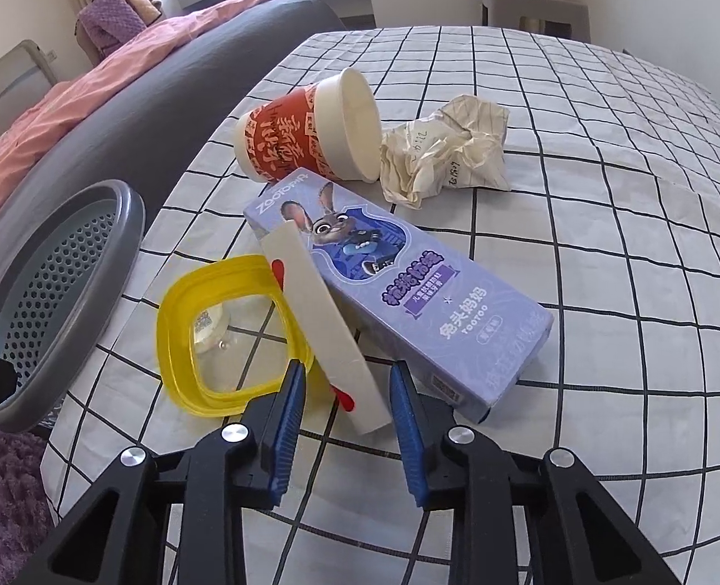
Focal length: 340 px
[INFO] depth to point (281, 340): 15.8 centimeters
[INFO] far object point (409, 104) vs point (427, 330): point (409, 104)
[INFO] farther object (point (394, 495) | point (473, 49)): point (473, 49)
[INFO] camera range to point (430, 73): 29.5 centimeters
